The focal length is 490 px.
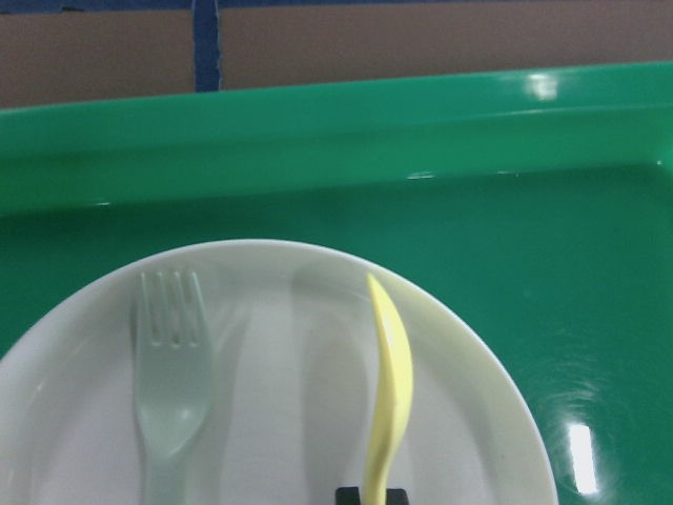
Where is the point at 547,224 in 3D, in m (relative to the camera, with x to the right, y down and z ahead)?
(0.075, -0.011, 0.174)

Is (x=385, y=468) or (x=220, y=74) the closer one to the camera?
(x=385, y=468)

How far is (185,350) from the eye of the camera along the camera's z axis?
0.519 ft

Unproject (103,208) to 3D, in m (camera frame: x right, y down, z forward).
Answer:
(-0.079, -0.016, 0.166)

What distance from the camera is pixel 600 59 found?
0.179m

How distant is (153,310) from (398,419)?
0.084 meters

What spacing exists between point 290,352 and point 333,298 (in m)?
0.023

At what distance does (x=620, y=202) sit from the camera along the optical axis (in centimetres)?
17.5

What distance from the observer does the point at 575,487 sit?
169mm

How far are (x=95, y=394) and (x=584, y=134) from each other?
0.178 m

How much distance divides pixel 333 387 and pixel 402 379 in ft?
0.082

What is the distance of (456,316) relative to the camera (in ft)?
0.561

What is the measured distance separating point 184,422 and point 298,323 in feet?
0.159

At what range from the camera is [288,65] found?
17.4 cm

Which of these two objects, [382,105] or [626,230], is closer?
[382,105]

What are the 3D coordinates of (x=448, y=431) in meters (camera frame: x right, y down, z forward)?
(0.037, 0.058, 0.162)

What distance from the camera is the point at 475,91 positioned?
142mm

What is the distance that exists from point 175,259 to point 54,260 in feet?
0.162

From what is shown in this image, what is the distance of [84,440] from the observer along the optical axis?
0.158m

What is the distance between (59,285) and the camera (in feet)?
0.540

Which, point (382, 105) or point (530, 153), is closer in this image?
point (382, 105)
